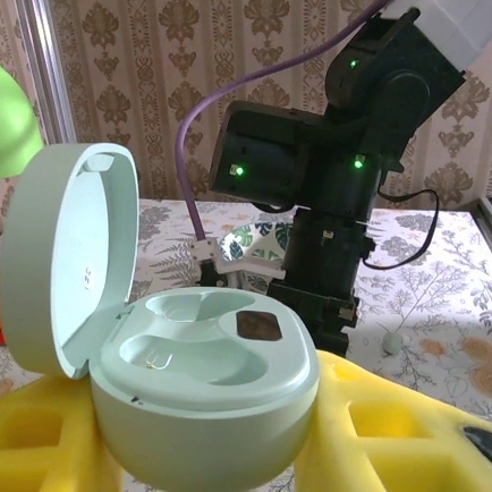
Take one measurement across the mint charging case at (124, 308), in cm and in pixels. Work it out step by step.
Real span ≈ 6.6 cm
Opposite edges: (12, 198), (286, 466)
Span in the image = √((286 - 12)² + (466 - 198)²) = 383 px
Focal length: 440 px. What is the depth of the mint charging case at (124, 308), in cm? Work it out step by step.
Distance = focal length × real span / span in the image = 440 × 6.6 / 383 = 7.6 cm
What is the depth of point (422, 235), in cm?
59.6
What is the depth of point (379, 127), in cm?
28.2
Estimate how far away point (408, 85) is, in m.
0.27
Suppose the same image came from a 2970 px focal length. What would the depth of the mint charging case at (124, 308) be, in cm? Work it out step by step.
Distance = focal length × real span / span in the image = 2970 × 6.6 / 383 = 51.2 cm
